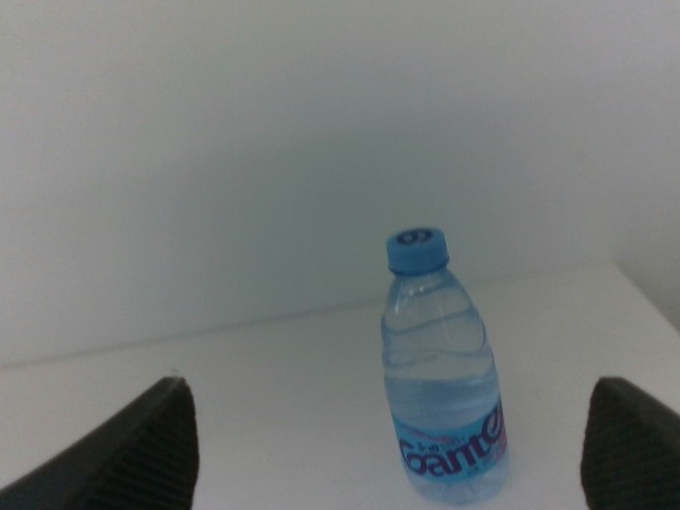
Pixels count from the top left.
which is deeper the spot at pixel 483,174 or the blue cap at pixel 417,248 spot at pixel 483,174
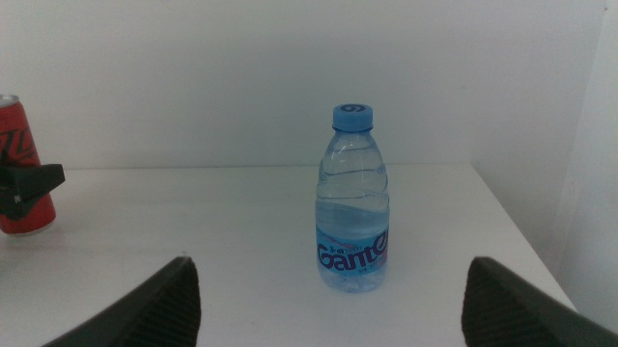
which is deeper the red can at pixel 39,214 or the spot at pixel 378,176 red can at pixel 39,214
